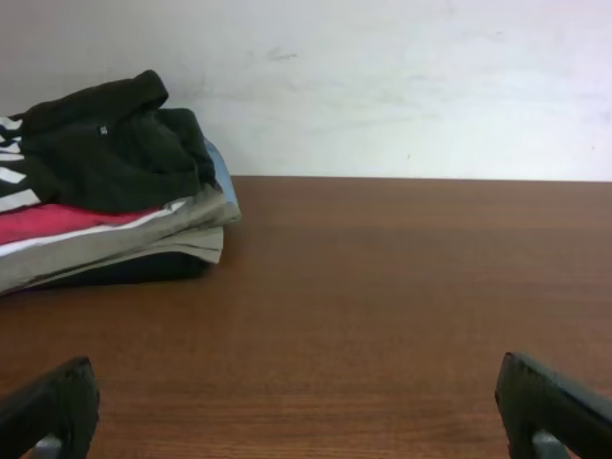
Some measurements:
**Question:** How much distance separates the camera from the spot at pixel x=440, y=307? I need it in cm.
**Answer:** It's 37.3 cm away.

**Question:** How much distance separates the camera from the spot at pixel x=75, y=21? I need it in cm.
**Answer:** It's 52.9 cm away.

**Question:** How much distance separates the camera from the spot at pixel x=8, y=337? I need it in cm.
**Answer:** It's 33.2 cm away.

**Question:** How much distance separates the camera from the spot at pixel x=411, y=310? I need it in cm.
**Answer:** It's 37.1 cm away.

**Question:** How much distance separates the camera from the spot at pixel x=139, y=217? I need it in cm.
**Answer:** It's 38.4 cm away.

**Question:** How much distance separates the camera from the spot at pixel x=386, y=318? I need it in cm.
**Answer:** It's 36.0 cm away.

